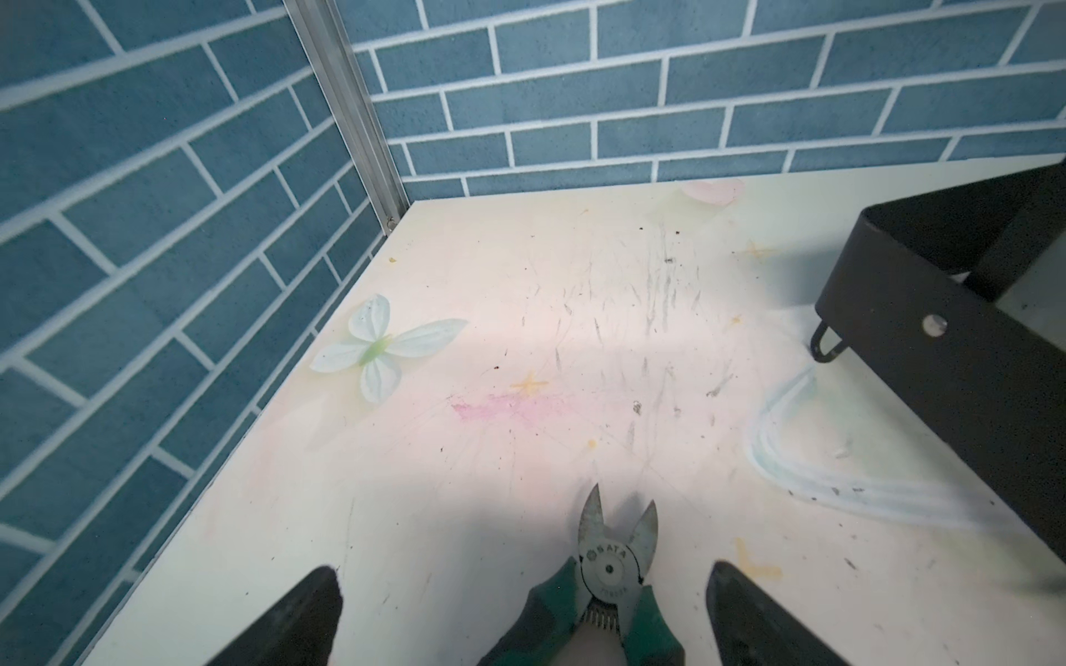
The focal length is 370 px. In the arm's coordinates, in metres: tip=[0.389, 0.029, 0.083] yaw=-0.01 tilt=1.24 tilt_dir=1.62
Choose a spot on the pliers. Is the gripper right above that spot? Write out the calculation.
Pliers: at (597, 590)
Going straight down, the gripper lands at: (538, 632)
Gap right in the picture ≈ 0.023 m
Gap up in the picture ≈ 0.012 m
Picture right, in the arm's axes = (cos(yaw), sin(yaw)) = (cos(-0.01), sin(-0.01)) = (1.000, -0.010)
Picture up, in the arm's axes = (-sin(yaw), cos(yaw)) = (0.010, 1.000)
Move = gap right * picture right + gap up * picture up = 0.023 * (1.000, -0.010) + 0.012 * (0.010, 1.000) = (0.023, 0.012) m
Target = tip + move = (0.389, 0.029) + (0.023, 0.012) = (0.412, 0.041) m
Distance to move = sqrt(0.023^2 + 0.012^2) = 0.026 m
Lined up (within 0.02 m)? 0.026 >= 0.02, so no
